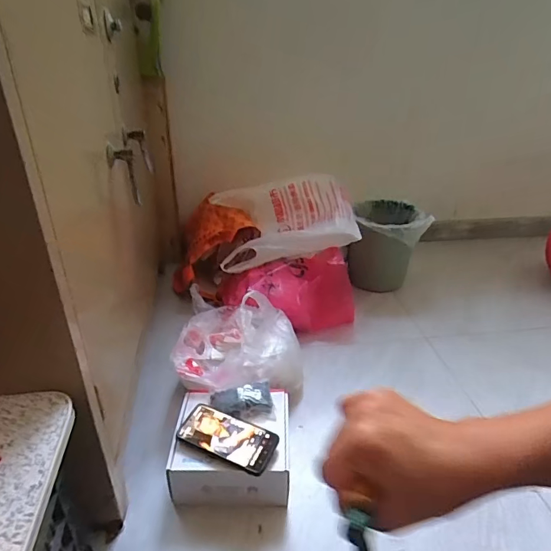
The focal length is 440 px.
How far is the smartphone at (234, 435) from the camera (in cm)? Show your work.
Edge pixels: (186, 418), (271, 458)
Physical span across the line of sight ≈ 15.8 cm
Span in pixels = √((271 - 186)² + (458 - 418)²) = 94 px
Distance = focal length · physical span / span in pixels = 440 · 15.8 / 94 = 74.0 cm
